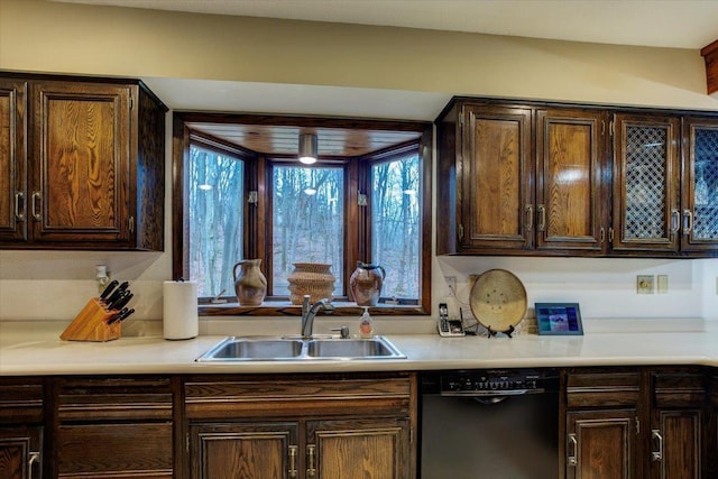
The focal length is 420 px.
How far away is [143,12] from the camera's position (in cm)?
186

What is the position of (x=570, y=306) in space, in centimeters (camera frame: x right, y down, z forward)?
(119, 38, 236)

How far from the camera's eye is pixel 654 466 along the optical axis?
180cm

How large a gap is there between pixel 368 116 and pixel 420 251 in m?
0.82

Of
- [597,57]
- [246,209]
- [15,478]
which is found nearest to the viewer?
[15,478]

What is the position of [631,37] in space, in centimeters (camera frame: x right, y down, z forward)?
(134, -100, 207)

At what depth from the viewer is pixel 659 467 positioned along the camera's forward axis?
1801mm

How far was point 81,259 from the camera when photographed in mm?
2170

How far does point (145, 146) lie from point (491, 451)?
205 cm

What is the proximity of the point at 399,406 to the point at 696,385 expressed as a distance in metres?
1.31

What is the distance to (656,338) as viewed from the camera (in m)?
2.25

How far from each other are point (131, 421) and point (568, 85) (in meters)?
2.45

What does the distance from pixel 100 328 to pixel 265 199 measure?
1.10m

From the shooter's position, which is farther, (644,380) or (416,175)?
(416,175)

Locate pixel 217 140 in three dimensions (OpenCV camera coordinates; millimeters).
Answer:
(-819, -569, 2426)

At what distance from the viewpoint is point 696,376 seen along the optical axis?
1839 millimetres

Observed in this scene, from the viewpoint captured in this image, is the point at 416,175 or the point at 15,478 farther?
the point at 416,175

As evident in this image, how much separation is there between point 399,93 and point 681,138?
1.47 m

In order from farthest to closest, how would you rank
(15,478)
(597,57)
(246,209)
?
(246,209) > (597,57) > (15,478)

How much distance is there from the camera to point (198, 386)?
5.41 ft

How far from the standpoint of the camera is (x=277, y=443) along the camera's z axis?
166cm

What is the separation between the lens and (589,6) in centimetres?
183

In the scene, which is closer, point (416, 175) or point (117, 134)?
point (117, 134)
